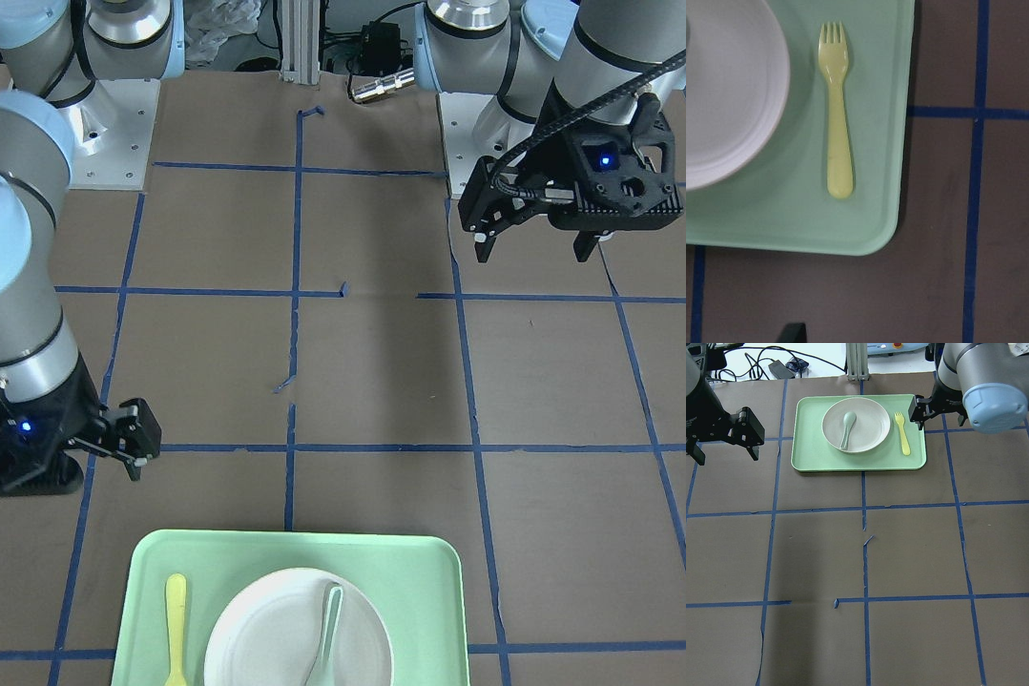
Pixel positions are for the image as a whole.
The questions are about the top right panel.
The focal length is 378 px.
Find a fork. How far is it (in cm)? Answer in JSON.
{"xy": [837, 111], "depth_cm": 33.0}
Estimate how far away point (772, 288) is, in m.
0.335
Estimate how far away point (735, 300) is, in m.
0.335
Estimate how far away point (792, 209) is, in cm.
33.4
